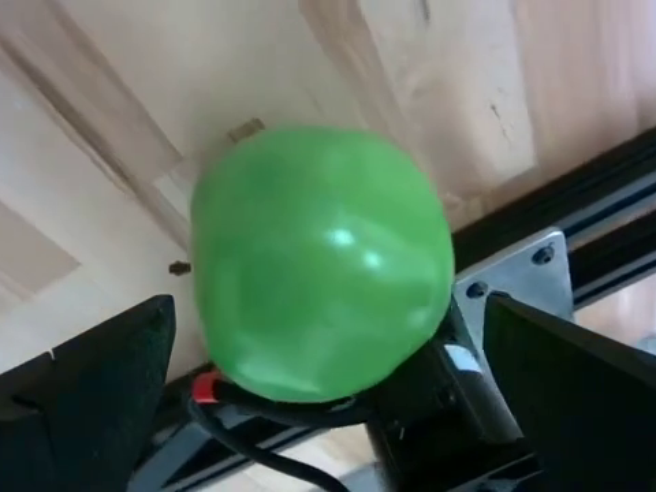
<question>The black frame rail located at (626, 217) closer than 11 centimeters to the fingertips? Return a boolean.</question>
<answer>false</answer>
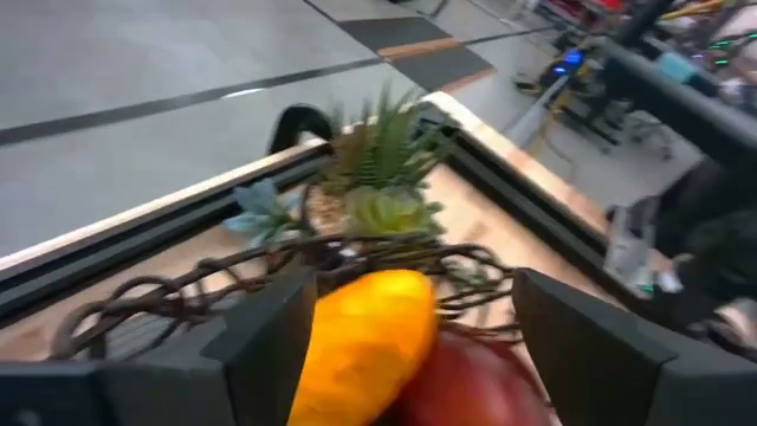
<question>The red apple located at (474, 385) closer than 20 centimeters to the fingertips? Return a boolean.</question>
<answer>true</answer>
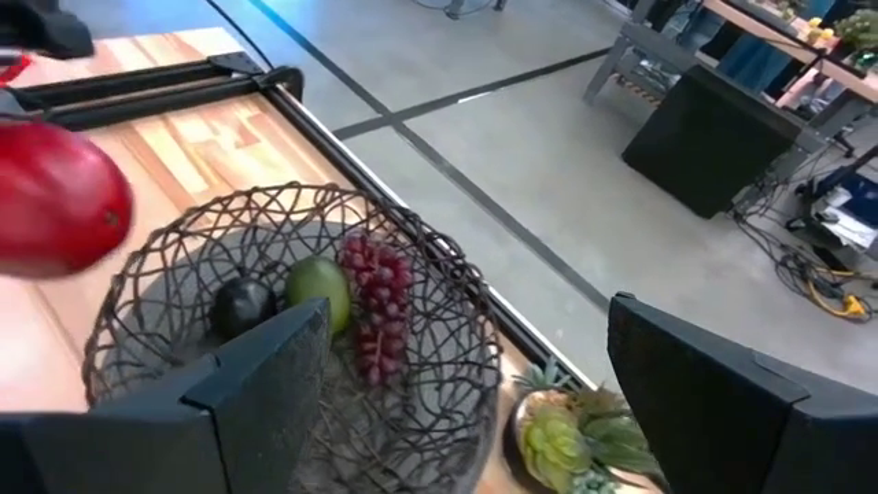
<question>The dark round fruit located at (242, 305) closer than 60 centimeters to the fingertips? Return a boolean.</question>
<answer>true</answer>
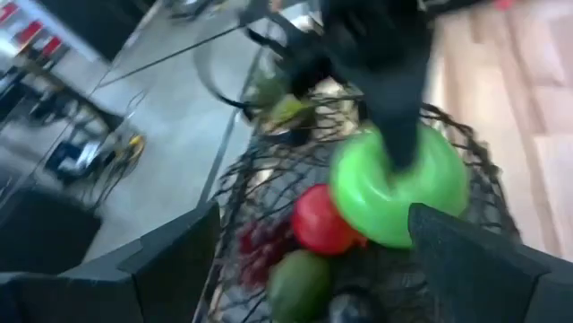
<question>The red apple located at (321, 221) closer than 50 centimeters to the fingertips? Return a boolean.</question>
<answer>true</answer>
